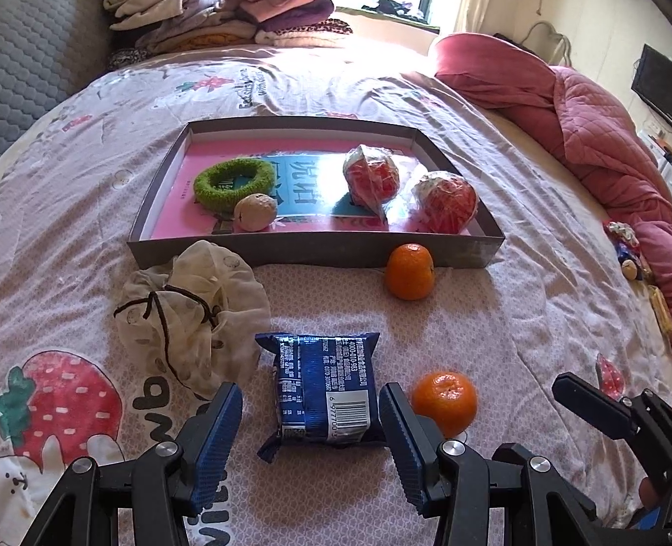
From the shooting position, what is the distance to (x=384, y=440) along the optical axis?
5.39 inches

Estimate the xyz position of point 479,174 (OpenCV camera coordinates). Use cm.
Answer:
(20.1, -14.2, 38.0)

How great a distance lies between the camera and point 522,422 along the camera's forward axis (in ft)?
0.53

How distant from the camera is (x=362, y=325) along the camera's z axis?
18.9cm

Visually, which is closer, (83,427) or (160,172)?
(83,427)

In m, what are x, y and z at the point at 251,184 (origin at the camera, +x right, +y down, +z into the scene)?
(-0.070, -0.076, 0.243)

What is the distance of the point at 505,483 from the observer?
2.29 inches

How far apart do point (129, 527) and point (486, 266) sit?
33.4 cm

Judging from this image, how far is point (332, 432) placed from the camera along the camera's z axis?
12.7 centimetres

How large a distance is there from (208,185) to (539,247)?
350 millimetres

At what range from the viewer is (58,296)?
16.6 centimetres

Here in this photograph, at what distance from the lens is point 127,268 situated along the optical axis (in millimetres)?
196

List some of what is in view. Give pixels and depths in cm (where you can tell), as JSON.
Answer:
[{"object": "blue snack packet", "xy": [324, 388], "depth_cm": 13.8}, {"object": "beige ball", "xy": [255, 211], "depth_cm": 21.7}, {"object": "red quilt", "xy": [614, 134]}, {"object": "grey tray", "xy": [318, 255], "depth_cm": 21.5}, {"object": "green ring", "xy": [233, 183]}, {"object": "cream drawstring pouch", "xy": [192, 312], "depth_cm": 13.8}]

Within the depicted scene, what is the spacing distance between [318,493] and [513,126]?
2.940 ft

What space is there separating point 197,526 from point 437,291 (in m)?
0.22

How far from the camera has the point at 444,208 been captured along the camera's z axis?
0.24 m

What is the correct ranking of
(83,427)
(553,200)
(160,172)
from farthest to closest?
(553,200), (160,172), (83,427)

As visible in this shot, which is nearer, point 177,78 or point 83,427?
point 83,427
